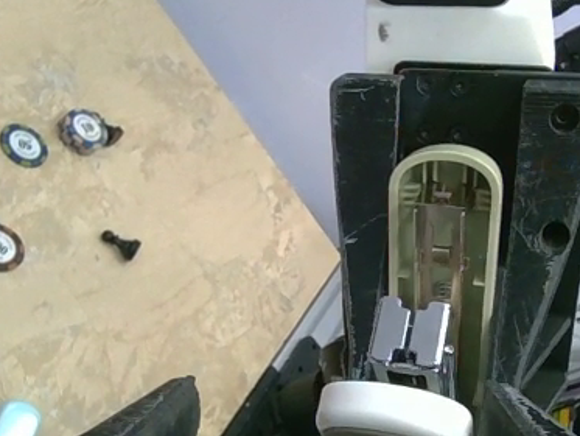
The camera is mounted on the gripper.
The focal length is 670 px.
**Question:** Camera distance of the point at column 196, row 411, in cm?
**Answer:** I'd estimate 14.7 centimeters.

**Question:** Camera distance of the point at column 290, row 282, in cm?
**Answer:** I'd estimate 79.0 centimeters.

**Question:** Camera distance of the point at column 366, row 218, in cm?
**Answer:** I'd estimate 19.4 centimeters.

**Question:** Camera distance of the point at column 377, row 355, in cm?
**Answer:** I'd estimate 12.9 centimeters.

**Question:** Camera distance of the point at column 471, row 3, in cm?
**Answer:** I'd estimate 20.1 centimeters.

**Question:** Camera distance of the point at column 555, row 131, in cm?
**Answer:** I'd estimate 17.8 centimeters.

